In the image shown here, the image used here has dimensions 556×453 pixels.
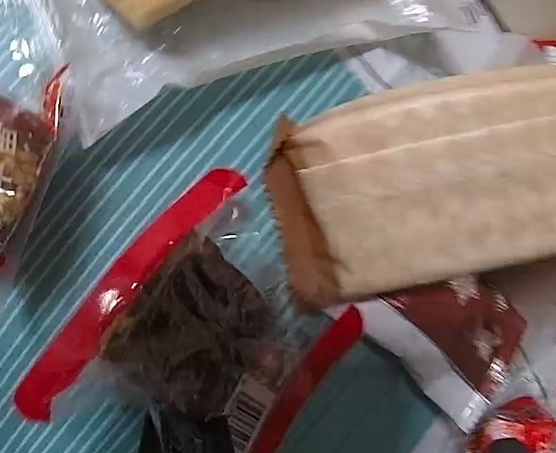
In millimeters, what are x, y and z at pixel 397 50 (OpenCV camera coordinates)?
(52, -74, 171)

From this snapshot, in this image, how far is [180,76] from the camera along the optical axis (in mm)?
136

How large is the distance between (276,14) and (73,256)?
110mm

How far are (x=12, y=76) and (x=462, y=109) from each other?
0.135 m

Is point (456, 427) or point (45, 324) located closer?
point (45, 324)

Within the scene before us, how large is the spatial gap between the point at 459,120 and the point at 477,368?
96mm

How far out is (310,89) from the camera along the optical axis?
0.155 meters

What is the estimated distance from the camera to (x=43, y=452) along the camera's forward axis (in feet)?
0.379

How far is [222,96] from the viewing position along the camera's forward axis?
142 millimetres

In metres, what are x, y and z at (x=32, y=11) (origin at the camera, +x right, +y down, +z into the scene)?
(-0.073, -0.075, 0.117)

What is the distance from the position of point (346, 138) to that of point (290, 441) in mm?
107

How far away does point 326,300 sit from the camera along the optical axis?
0.146 meters

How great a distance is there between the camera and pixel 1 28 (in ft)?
0.373

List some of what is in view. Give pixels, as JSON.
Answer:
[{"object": "beige wafer pack", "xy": [454, 191]}]

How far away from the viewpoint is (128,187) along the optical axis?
5.09 inches

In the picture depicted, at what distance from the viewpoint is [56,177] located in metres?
0.121

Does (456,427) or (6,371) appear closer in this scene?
(6,371)
